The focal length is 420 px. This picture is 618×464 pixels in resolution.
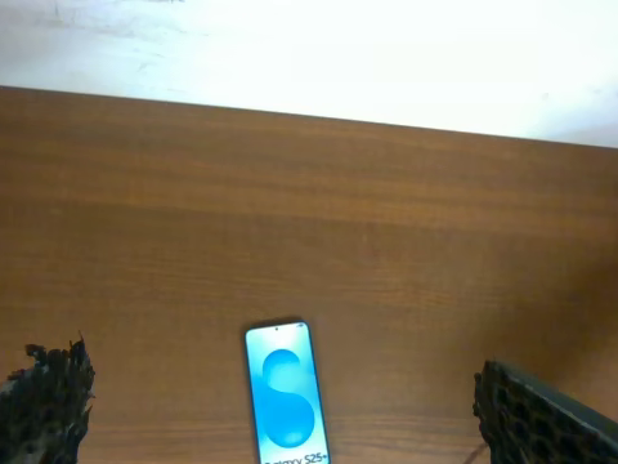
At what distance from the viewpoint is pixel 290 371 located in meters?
0.47

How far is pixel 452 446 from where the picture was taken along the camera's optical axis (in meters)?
0.48

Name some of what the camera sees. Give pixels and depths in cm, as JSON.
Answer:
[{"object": "white wall", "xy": [291, 52], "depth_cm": 45.6}]

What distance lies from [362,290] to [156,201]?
27.3cm

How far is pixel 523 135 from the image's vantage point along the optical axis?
2.034 ft

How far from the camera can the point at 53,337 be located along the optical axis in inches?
17.26

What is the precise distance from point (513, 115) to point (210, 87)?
400 mm

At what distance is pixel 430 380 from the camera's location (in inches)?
19.56

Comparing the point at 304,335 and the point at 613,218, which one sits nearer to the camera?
the point at 304,335

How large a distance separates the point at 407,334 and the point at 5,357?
447mm

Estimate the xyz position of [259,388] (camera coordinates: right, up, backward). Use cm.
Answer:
(-5.5, -17.1, -45.5)

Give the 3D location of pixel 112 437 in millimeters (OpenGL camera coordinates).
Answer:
(-204, -213, -422)

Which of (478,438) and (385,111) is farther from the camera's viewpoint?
(385,111)

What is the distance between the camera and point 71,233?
473 millimetres

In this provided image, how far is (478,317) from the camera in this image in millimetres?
530

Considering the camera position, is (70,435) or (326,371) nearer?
(70,435)

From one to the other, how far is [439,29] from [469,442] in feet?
1.49

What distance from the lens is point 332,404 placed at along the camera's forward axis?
47.0cm
